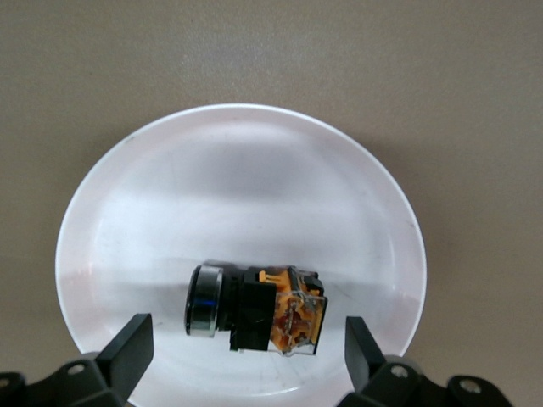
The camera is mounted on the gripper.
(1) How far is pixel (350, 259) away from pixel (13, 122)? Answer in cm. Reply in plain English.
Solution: The direct distance between pixel (350, 259) and pixel (13, 122) works out to 18.5cm.
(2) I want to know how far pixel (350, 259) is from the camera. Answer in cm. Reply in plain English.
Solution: Looking through the camera, pixel (350, 259) is about 17.8cm away.
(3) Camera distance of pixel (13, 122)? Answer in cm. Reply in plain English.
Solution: From the lens, pixel (13, 122) is about 16.1cm away.
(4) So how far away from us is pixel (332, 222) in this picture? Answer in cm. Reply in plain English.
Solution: The z-distance from the camera to pixel (332, 222) is 17.3cm.
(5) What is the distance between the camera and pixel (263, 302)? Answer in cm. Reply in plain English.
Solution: Relative to the camera, pixel (263, 302) sits at a depth of 15.7cm.
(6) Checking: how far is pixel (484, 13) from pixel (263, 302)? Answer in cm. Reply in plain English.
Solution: Measured point to point, pixel (484, 13) and pixel (263, 302) are 16.9cm apart.
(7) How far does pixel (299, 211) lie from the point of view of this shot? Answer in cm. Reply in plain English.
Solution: Pixel (299, 211) lies at roughly 17.2cm from the camera.
